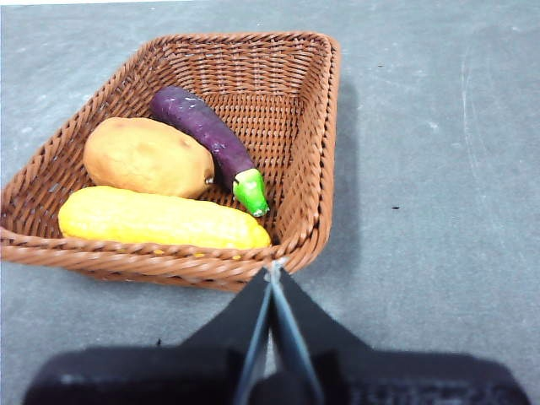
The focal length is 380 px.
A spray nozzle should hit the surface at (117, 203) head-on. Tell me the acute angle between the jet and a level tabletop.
84 deg
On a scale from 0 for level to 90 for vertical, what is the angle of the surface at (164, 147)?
25 deg
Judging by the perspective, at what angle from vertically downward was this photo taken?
46 deg
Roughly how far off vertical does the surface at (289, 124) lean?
88 deg
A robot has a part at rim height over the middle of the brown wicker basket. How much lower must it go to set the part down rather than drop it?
0.059 metres
